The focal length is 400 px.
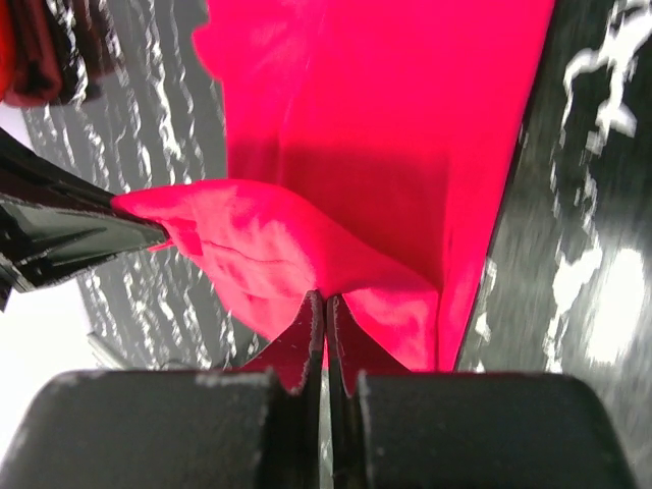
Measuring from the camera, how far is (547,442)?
3.0 centimetres

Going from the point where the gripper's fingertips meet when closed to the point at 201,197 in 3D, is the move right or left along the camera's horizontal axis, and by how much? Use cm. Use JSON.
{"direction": "left", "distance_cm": 6.9}

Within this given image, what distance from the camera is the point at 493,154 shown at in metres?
0.179

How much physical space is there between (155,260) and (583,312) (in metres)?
0.419

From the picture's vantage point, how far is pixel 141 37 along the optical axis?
0.323m

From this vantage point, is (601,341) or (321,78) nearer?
(601,341)

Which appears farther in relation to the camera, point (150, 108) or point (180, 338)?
point (180, 338)

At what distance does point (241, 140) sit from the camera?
0.910ft

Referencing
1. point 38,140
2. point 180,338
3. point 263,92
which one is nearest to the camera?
point 263,92

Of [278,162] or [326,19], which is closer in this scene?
[326,19]

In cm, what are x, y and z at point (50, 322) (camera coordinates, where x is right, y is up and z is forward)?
(-51.2, -13.5, 72.2)

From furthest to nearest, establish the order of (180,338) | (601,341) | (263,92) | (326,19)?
(180,338) > (263,92) > (326,19) > (601,341)

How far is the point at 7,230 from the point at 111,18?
0.231 m

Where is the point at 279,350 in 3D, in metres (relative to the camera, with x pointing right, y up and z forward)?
(-0.012, -0.023, 0.091)

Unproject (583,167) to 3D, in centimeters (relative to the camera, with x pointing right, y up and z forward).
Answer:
(10.3, 3.3, 16.1)

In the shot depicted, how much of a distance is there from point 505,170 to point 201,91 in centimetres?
22.8

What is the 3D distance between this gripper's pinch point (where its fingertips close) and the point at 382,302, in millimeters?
80

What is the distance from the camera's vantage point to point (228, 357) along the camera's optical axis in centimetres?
42.2

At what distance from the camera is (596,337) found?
18.0 cm

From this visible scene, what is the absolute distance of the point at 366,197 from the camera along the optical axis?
226 mm

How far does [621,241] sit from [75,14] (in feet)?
1.565

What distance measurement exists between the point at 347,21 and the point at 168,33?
6.85 inches

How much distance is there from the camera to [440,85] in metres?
0.183

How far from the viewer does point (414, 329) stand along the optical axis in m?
0.227

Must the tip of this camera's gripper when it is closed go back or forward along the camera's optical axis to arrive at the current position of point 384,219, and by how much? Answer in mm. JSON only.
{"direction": "forward", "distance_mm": 75}

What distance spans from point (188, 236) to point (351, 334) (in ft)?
0.542

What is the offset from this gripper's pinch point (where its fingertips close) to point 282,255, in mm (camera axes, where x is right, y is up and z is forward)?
(-20, 16, 35)
